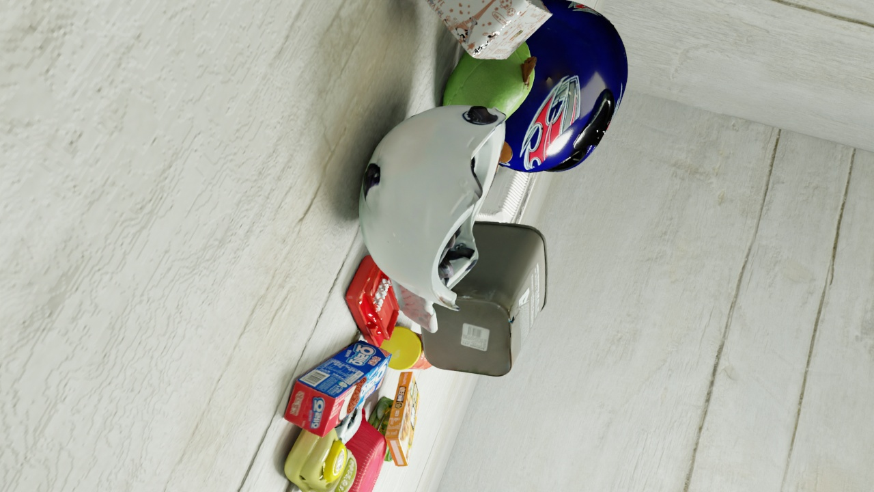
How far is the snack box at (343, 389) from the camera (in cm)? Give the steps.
Edges: (293, 424), (378, 347)
Actual span ≈ 15.1 cm
Span in pixels = √((378 − 293)² + (424 − 347)²) = 115 px
Focal length ≈ 630 px
Distance from the camera = focal length × actual span ÷ span in pixels = 630 × 15.1 ÷ 115 = 82.7 cm
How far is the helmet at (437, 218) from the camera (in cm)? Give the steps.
Edges: (466, 105), (424, 299)
Actual span ≈ 23.8 cm
Span in pixels = √((466 − 424)² + (299 − 105)²) = 198 px
Distance from the camera = focal length × actual span ÷ span in pixels = 630 × 23.8 ÷ 198 = 75.7 cm
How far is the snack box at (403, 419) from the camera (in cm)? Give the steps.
Edges: (411, 371), (395, 465)
Actual span ≈ 16.6 cm
Span in pixels = √((411 − 395)² + (465 − 371)²) = 95 px
Distance from the camera = focal length × actual span ÷ span in pixels = 630 × 16.6 ÷ 95 = 110.1 cm
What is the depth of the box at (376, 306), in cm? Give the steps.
Edges: (370, 255), (370, 343)
Actual span ≈ 12.4 cm
Span in pixels = 343 − 255 = 88 px
Distance from the camera = focal length × actual span ÷ span in pixels = 630 × 12.4 ÷ 88 = 88.8 cm
